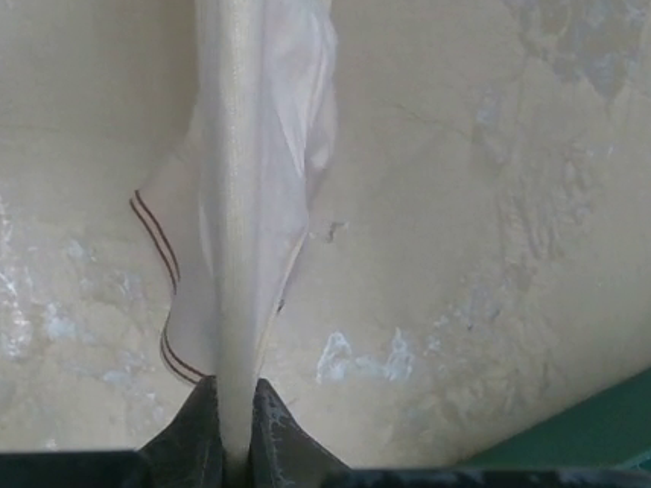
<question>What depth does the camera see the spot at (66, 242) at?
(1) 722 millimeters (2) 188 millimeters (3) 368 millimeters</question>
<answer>(3)</answer>
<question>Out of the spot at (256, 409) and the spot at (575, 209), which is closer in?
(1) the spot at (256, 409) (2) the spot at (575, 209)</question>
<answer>(1)</answer>
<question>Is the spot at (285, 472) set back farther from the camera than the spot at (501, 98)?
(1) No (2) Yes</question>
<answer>(1)</answer>
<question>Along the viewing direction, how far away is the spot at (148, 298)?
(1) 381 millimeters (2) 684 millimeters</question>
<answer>(1)</answer>
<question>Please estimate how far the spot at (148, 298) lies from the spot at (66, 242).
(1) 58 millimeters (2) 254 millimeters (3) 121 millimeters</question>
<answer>(1)</answer>
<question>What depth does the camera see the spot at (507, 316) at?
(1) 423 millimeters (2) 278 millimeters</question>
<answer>(1)</answer>
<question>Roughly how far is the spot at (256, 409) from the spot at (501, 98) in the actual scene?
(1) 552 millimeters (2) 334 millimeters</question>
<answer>(2)</answer>
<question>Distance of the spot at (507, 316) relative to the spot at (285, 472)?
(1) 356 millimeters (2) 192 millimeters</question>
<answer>(1)</answer>
